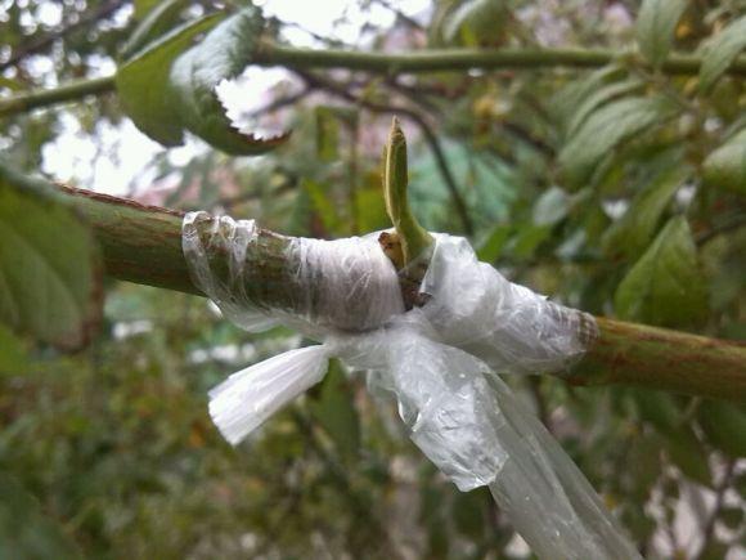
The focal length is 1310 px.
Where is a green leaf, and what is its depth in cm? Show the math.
Position in the image: (193, 83)
Edge pixels: (144, 131), (260, 14)
Apparent span = sqrt((260 - 144)**2 + (131 - 14)**2) = 165 px
Real span ~ 3.0 cm
Depth = focal length * real span / apparent span = 1310 * 3.0 / 165 = 23.8 cm
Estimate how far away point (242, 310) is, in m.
0.200
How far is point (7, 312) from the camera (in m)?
0.143
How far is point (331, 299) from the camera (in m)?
0.199
